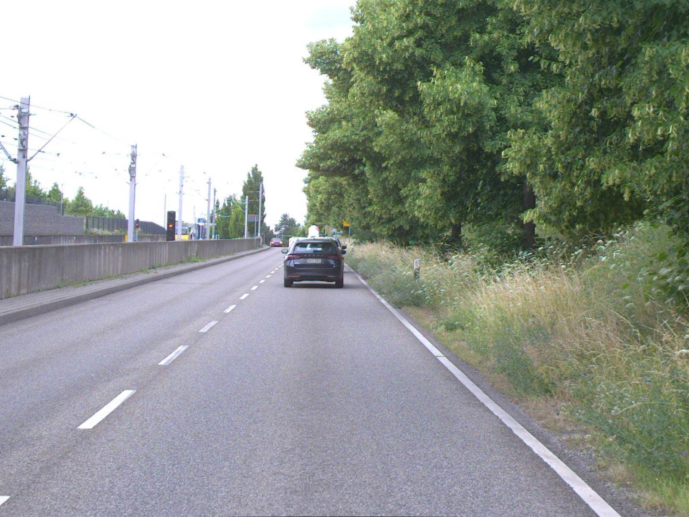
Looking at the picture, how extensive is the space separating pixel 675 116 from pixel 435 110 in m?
14.7

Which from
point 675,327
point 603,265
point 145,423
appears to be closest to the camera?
point 145,423

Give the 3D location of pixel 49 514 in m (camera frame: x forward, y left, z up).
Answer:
(8.09, 1.62, -1.40)

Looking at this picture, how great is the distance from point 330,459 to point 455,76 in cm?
1819

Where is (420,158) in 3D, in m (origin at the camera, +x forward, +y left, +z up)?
(41.41, -2.12, 2.78)

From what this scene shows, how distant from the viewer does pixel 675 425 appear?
957 centimetres

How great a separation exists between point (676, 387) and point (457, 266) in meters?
27.6

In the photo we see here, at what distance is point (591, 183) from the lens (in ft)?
52.1

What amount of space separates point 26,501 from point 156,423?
3.63 m

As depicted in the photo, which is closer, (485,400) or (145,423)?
(145,423)

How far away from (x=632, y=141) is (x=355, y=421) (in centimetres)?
485

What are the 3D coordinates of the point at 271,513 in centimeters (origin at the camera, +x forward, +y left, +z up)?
(822, 40, -141)

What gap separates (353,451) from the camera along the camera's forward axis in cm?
1062

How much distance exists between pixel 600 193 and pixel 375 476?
23.6 feet

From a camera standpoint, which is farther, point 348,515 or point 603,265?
point 603,265

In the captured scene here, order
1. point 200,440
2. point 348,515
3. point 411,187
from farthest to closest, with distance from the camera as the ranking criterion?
point 411,187
point 200,440
point 348,515

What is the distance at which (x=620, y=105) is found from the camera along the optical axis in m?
15.1

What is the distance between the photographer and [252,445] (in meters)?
10.8

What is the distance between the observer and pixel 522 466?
9.88 metres

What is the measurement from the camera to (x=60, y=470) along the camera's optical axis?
9.62 m

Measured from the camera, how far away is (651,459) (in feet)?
30.8

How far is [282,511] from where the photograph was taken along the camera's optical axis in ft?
27.0

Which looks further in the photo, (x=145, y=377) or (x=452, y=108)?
(x=452, y=108)
